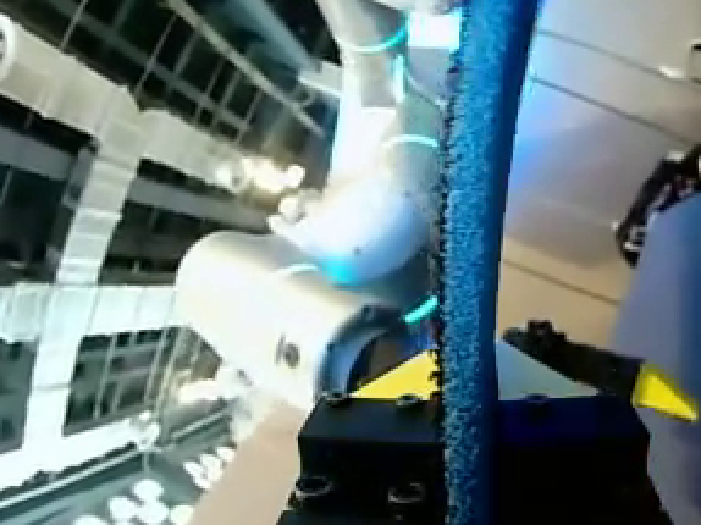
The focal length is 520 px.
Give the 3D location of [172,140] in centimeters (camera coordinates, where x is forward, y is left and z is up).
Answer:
(508.4, 190.0, 116.0)

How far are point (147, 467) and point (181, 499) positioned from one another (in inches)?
25.64

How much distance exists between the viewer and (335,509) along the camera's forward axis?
0.253ft

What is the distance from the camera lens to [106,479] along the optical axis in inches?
237.57

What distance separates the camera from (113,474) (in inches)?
241.05

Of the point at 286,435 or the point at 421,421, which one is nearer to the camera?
the point at 421,421

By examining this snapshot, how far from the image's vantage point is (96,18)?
415.5cm

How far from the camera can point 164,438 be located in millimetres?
6754

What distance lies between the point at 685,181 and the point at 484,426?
173.2 centimetres

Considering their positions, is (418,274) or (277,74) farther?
(277,74)

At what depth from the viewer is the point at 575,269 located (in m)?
2.110

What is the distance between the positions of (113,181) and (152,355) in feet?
9.187

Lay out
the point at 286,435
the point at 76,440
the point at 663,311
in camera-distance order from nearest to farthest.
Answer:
the point at 663,311 → the point at 286,435 → the point at 76,440

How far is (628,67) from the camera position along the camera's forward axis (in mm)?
1844

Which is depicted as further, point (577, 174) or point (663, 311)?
point (577, 174)

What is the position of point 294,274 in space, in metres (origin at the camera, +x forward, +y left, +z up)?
(0.368, 0.040, -0.009)

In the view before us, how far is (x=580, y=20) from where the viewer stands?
1974 mm

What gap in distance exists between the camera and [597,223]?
2.024 metres

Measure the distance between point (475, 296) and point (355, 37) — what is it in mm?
434

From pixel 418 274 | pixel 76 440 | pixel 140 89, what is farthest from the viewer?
pixel 76 440

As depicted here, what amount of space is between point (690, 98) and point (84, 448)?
7071mm

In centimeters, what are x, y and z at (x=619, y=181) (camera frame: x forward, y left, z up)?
(195.2, -112.7, 31.4)

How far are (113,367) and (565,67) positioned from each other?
19.949 feet
